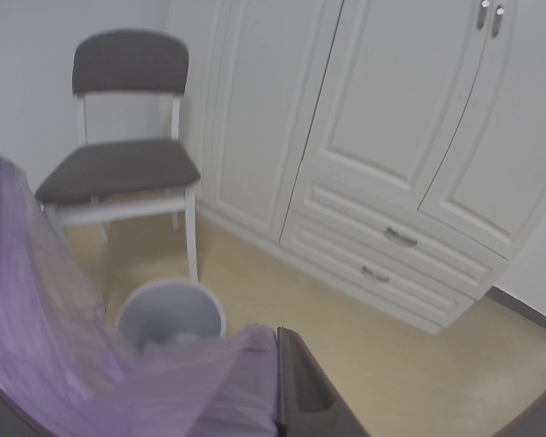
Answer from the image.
Please determine whether the spot at (392, 194) is closer to the camera than the spot at (430, 160). Write 1 for yes and 0 for no.
=> 0
In this picture, how far from the camera is the spot at (318, 138)? Answer in a sentence.
=> The distance between the lens and the spot at (318, 138) is 617 mm.
Measure how far the spot at (392, 194) and the spot at (430, 160) are from each other. Answer in a sentence.
=> The spot at (392, 194) and the spot at (430, 160) sit about 152 mm from each other.
Which object, the spot at (261, 63) or the spot at (237, 185), has more distance to the camera? Answer in a sentence.
=> Ranking the spot at (261, 63) and the spot at (237, 185) by depth, the farther comes out as the spot at (237, 185).
Report the depth value at the spot at (209, 116). Answer in a sentence.
=> The spot at (209, 116) appears at a camera distance of 779 mm.
I'd like the distance from the camera to the spot at (256, 266). Answer in a sentence.
=> The photo places the spot at (256, 266) at a depth of 854 mm.
Tell me the distance between the spot at (261, 63) and the spot at (256, 266). Answer in a sentence.
=> The spot at (261, 63) and the spot at (256, 266) are 765 mm apart.
